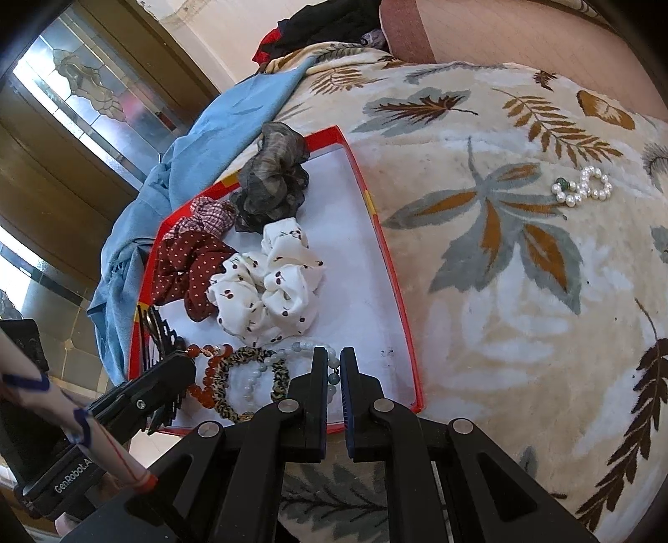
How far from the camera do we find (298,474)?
13.0 centimetres

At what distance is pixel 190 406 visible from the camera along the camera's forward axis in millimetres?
178

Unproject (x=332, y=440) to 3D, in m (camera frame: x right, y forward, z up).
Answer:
(0.002, 0.130, -0.088)

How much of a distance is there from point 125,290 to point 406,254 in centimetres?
35.1

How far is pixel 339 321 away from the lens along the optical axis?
0.522 ft

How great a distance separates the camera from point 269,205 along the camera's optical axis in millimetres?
182

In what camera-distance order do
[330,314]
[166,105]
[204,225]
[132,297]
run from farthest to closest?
[166,105]
[132,297]
[204,225]
[330,314]

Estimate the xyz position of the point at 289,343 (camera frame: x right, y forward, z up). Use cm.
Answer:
(-2.6, 16.3, -3.6)

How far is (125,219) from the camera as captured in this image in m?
0.388

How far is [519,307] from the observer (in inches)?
4.84

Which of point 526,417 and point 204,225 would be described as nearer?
point 526,417

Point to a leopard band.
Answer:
[245,380]

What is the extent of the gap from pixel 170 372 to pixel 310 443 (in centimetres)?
9.2

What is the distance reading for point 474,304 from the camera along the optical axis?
0.447 feet

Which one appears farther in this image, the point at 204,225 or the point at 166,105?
the point at 166,105

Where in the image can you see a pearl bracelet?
(585, 187)

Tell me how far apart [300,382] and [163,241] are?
0.197 m

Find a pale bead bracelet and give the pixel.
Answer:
(266, 364)

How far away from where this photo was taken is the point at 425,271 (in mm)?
159

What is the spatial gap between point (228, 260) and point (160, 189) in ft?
1.127
